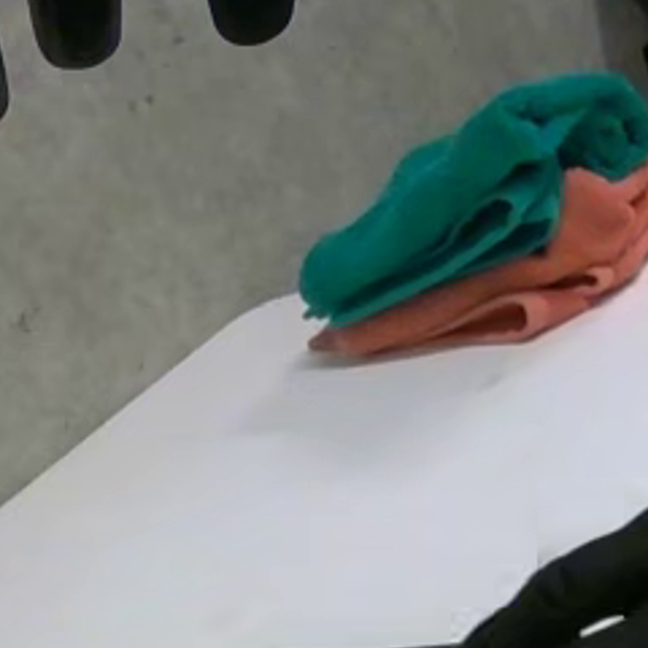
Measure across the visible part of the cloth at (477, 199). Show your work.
Physical size ≈ 23.6 cm
Edge pixels: (310, 307), (639, 95)
Size in pixels = √((639 − 310)² + (307 − 95)²) = 391 px
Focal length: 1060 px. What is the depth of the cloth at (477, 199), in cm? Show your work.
Depth = focal length × physical size ÷ size in pixels = 1060 × 23.6 ÷ 391 = 64.0 cm
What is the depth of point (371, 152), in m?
1.179
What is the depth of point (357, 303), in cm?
67.9
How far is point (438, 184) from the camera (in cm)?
59.8
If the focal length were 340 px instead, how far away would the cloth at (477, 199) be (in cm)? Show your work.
Depth = focal length × physical size ÷ size in pixels = 340 × 23.6 ÷ 391 = 20.5 cm
